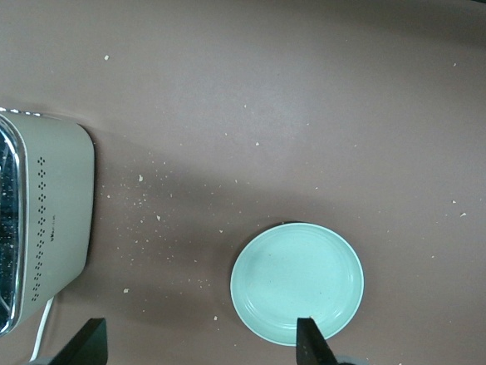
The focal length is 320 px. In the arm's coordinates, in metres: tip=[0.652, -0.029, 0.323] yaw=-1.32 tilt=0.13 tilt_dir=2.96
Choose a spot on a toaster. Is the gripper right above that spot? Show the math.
Toaster: at (25, 164)
Where the gripper would land: (228, 198)
Offset right in the picture ≈ -0.191 m
Offset up in the picture ≈ 0.071 m
Picture right, in the arm's axes = (cos(yaw), sin(yaw)) = (cos(-1.32), sin(-1.32)) = (0.248, -0.969)
Picture up, in the arm's axes = (-sin(yaw), cos(yaw)) = (0.969, 0.248)
Move = offset right × picture right + offset up × picture up = -0.191 × (0.248, -0.969) + 0.071 × (0.969, 0.248) = (0.021, 0.203) m
New position = tip + move = (0.652, -0.029) + (0.021, 0.203) = (0.673, 0.174) m
Length of the move = √(0.021² + 0.203²) = 0.204 m
Lined up (within 0.02 m)? 0.204 ≥ 0.02, so no
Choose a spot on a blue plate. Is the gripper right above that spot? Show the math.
Blue plate: at (298, 270)
Where the gripper would land: (228, 198)
Offset right in the picture ≈ 0.108 m
Offset up in the picture ≈ -0.113 m
Picture right, in the arm's axes = (cos(yaw), sin(yaw)) = (cos(-1.32), sin(-1.32)) = (0.248, -0.969)
Picture up, in the arm's axes = (-sin(yaw), cos(yaw)) = (0.969, 0.248)
Move = offset right × picture right + offset up × picture up = 0.108 × (0.248, -0.969) + (-0.113) × (0.969, 0.248) = (-0.083, -0.133) m
New position = tip + move = (0.652, -0.029) + (-0.083, -0.133) = (0.569, -0.162) m
Length of the move = √((-0.083)² + (-0.133)²) = 0.157 m
Lined up (within 0.02 m)? 0.157 ≥ 0.02, so no
